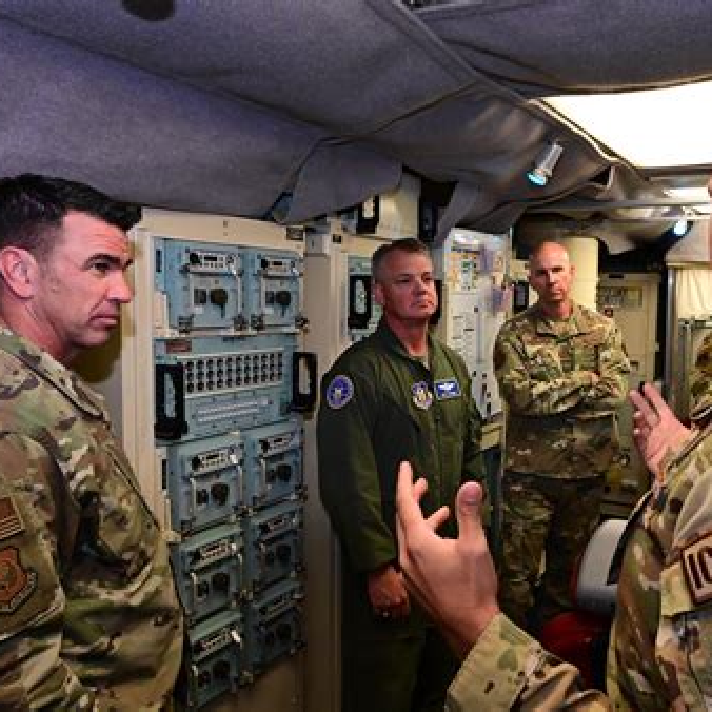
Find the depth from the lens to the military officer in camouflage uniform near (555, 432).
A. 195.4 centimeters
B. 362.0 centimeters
B. 362.0 centimeters
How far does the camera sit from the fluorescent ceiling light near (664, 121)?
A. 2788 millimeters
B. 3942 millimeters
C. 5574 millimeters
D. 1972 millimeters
A. 2788 millimeters
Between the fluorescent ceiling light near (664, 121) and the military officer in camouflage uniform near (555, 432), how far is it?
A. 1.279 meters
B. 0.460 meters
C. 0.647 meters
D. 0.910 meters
A. 1.279 meters
